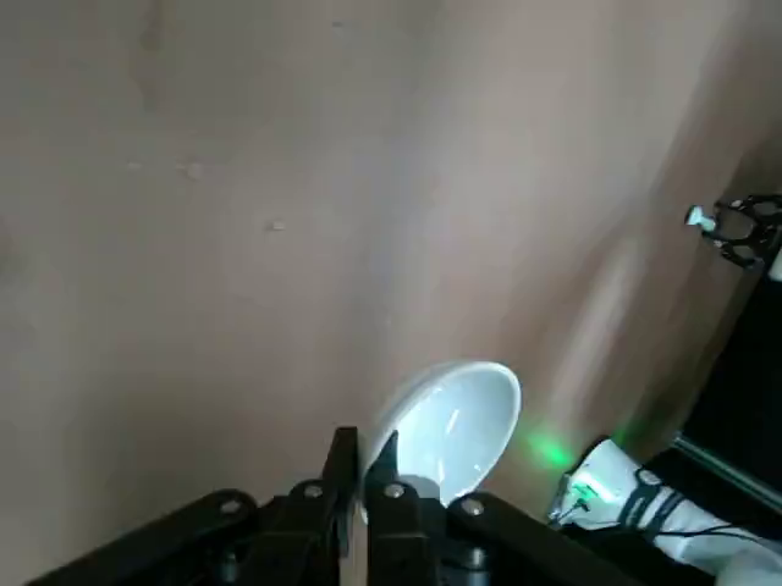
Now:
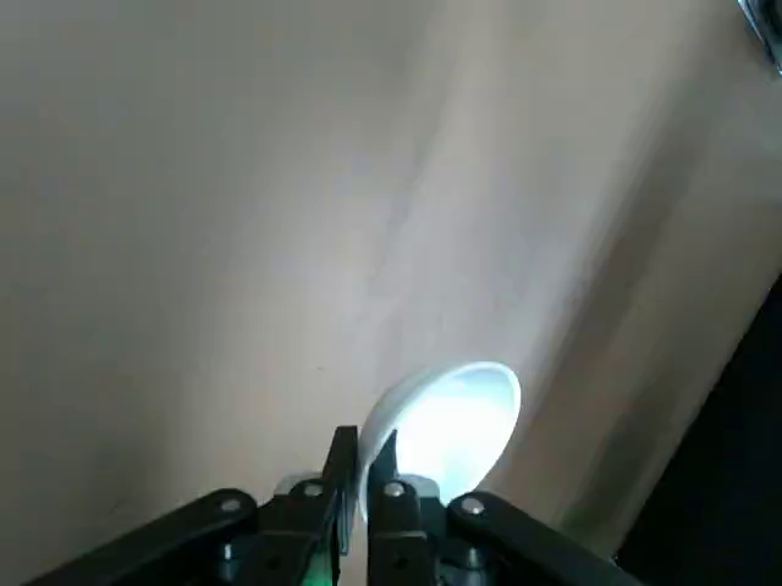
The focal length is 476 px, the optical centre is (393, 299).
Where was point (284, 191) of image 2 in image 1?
[468, 170]
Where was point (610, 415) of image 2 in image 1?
[684, 308]
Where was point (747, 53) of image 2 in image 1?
out of view
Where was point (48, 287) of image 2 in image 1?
[328, 280]
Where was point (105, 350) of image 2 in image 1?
[359, 321]
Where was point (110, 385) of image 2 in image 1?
[362, 347]
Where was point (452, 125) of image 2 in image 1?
[580, 84]
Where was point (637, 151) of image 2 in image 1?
[716, 67]
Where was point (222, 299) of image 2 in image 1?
[429, 266]
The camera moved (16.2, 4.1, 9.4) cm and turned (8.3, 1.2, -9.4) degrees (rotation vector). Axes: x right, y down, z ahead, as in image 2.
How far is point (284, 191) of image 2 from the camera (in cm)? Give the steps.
In image 1: (468, 170)
Lens distortion: small
Without the rotation = (468, 170) rotated by (-8.3, -1.2, 9.4) degrees = (470, 254)
Disparity in x = 470 - 284 = 186 px
Pixels from centre = 470 - 393 = 77 px
Depth = (focal length × move right - pixels from centre × move ahead) / disparity = (476 × 16.2 - 77 × 9.4) / 186 = (7711.2 - 723.8) / 186 = 6987.4 / 186 = 37.6 cm
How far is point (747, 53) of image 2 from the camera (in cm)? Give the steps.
In image 1: out of view, so can't triangulate
Estimated depth ≈ 66.6 cm
